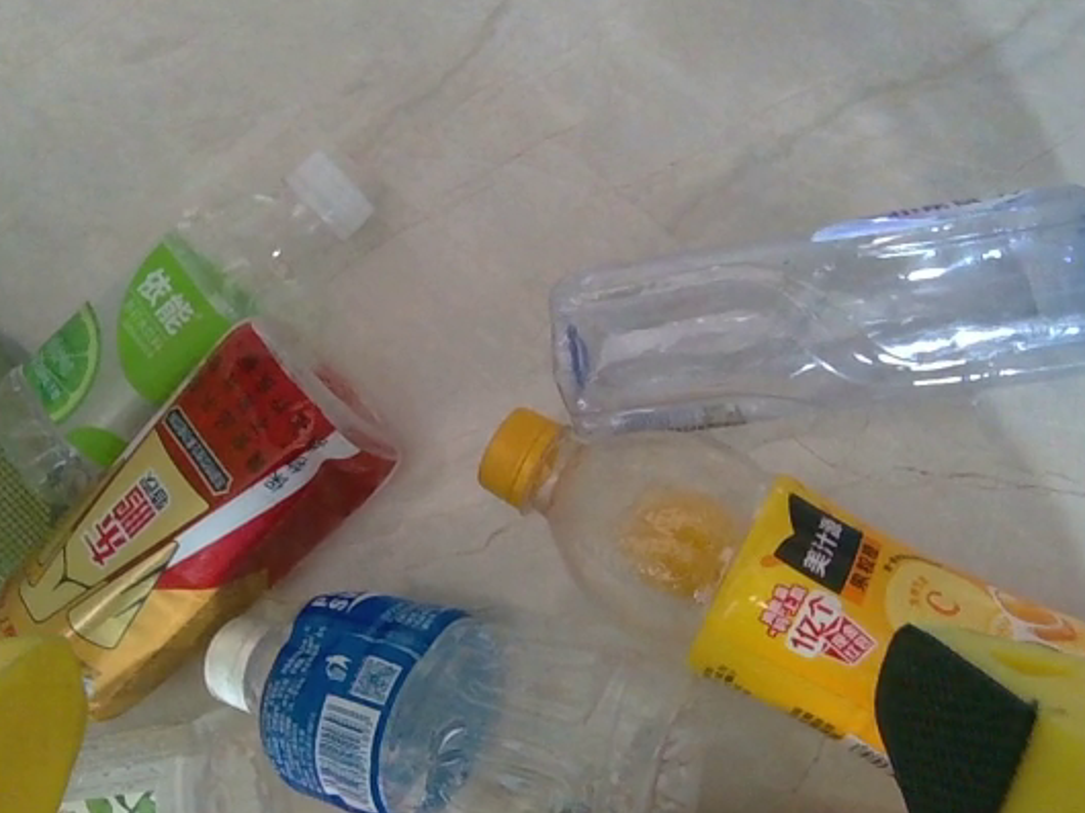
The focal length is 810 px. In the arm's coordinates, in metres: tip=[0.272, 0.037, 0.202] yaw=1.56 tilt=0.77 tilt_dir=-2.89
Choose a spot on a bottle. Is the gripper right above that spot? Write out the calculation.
Bottle: pixel (979, 293)
Going straight down, the gripper lands at: (610, 628)
Gap right in the picture ≈ 0.109 m
Gap up in the picture ≈ 0.089 m
Picture right, in the arm's axes = (cos(yaw), sin(yaw)) = (cos(1.56), sin(1.56)) = (0.011, 1.000)
Picture up, in the arm's axes = (-sin(yaw), cos(yaw)) = (-1.000, 0.011)
Move = gap right × picture right + gap up × picture up = 0.109 × (0.011, 1.000) + 0.089 × (-1.000, 0.011) = (-0.088, 0.110) m
Target = tip + move = (0.272, 0.037) + (-0.088, 0.110) = (0.184, 0.147) m
Length of the move = √((-0.088)² + 0.110²) = 0.141 m
Lined up (within 0.02 m)? 0.141 ≥ 0.02, so no
